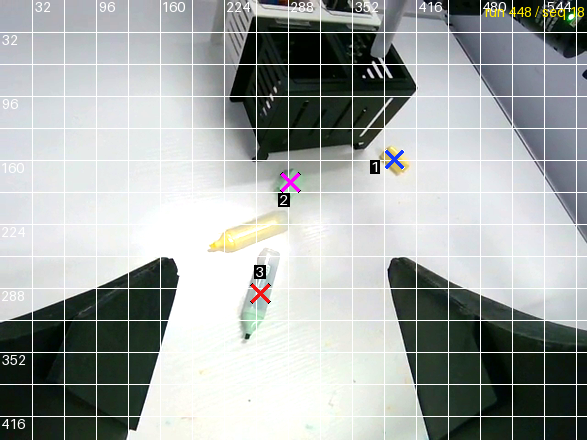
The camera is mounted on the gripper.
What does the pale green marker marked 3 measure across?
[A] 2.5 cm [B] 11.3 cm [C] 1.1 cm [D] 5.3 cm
[A] 2.5 cm
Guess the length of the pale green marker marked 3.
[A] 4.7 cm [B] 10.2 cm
[B] 10.2 cm
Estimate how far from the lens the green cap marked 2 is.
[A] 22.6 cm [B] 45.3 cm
[B] 45.3 cm
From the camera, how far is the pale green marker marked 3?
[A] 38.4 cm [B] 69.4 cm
[A] 38.4 cm
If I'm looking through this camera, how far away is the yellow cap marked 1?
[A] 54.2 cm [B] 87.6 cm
[A] 54.2 cm
